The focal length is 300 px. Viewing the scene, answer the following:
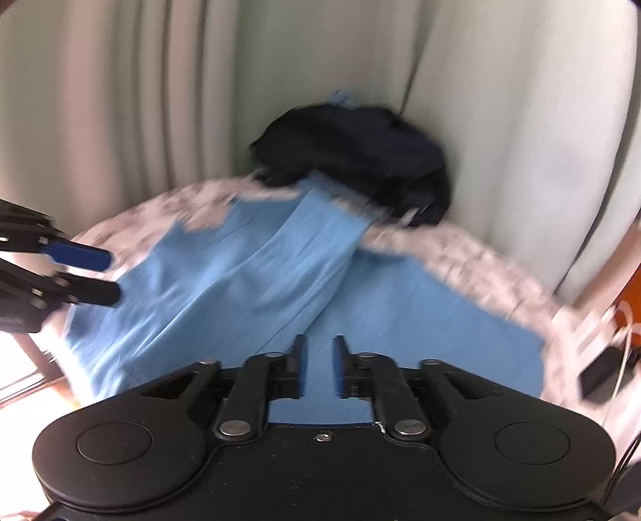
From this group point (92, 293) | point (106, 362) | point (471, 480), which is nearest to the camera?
point (471, 480)

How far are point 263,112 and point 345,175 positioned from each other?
238 millimetres

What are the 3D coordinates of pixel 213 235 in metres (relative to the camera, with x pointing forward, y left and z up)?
(0.351, 0.139, 0.042)

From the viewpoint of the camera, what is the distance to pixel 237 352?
23.8cm

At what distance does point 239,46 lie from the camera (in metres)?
0.40

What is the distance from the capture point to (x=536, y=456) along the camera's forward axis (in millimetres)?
39

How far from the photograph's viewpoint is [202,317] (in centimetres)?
24.2

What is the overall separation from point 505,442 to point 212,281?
29.3cm

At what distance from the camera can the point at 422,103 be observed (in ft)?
1.46

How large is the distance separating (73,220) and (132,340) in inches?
12.09

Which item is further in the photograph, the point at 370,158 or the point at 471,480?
the point at 370,158

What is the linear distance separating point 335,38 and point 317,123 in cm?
21.8

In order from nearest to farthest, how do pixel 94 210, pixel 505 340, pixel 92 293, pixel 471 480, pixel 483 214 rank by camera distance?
pixel 471 480 → pixel 92 293 → pixel 505 340 → pixel 94 210 → pixel 483 214

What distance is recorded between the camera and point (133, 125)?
1.164ft

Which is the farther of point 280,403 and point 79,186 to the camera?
point 79,186

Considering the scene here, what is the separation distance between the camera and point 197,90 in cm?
36.5

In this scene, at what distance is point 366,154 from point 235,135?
0.28 metres

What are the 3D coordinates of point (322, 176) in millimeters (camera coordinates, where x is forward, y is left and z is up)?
(483, 6, 153)

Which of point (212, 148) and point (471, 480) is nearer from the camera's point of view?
point (471, 480)

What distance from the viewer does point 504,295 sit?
37.2 centimetres

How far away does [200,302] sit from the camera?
24.8 cm

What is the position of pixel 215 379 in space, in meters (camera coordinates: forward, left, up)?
(0.078, 0.032, -0.032)

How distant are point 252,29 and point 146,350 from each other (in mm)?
521
